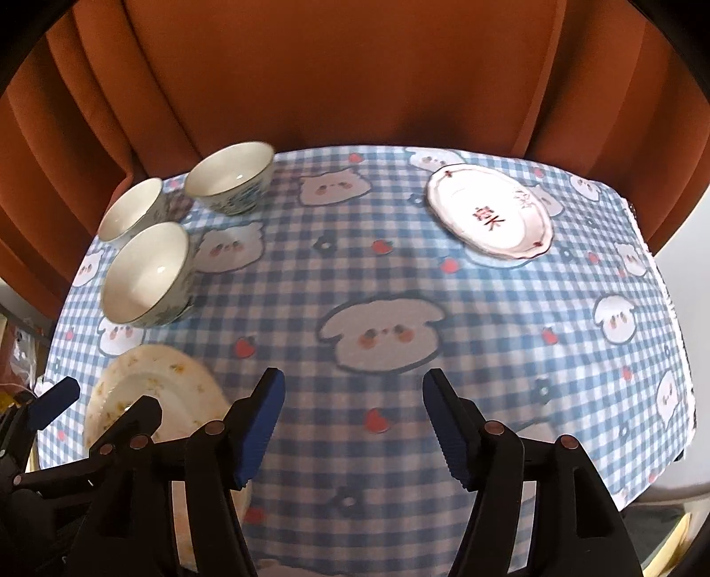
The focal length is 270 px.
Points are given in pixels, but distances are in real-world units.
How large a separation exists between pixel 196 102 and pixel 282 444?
1.551ft

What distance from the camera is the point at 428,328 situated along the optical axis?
0.826 feet

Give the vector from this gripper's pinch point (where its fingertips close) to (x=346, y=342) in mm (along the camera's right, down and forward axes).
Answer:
(-7, -2, 119)

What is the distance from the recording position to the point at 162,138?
31.3 centimetres

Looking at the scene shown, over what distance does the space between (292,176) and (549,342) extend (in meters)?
0.403

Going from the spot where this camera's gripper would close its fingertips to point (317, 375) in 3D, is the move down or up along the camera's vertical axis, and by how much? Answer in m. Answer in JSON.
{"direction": "down", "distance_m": 0.026}

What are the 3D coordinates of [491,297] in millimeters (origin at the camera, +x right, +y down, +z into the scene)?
(147, -8, 266)

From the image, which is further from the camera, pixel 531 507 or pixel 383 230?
pixel 383 230

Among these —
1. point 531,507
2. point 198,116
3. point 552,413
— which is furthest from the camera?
point 198,116

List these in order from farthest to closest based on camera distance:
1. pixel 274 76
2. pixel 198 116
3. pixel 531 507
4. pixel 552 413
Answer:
1. pixel 198 116
2. pixel 274 76
3. pixel 552 413
4. pixel 531 507

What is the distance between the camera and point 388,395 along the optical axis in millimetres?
224

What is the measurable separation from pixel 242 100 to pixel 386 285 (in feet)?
1.152

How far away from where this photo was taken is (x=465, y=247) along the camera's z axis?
29.9 centimetres

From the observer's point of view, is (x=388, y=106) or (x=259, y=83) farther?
(x=388, y=106)

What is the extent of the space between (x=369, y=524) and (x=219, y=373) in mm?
192

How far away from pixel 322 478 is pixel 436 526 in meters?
0.108

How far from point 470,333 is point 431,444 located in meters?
0.112

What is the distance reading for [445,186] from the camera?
1.043 feet

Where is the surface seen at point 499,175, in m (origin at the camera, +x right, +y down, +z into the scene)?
(0.213, -0.188, 0.325)

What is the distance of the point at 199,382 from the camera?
18.7cm

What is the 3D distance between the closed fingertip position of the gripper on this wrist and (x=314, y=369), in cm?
11.5

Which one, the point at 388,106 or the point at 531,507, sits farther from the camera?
the point at 388,106

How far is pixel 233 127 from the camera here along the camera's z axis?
344 millimetres

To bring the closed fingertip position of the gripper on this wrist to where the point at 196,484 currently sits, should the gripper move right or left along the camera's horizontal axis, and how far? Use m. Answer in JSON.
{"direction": "left", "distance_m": 0.041}

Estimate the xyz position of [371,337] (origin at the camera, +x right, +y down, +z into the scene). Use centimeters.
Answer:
(1.7, 3.0, 25.0)

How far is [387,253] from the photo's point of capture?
0.295 m

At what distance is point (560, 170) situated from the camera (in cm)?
36.9
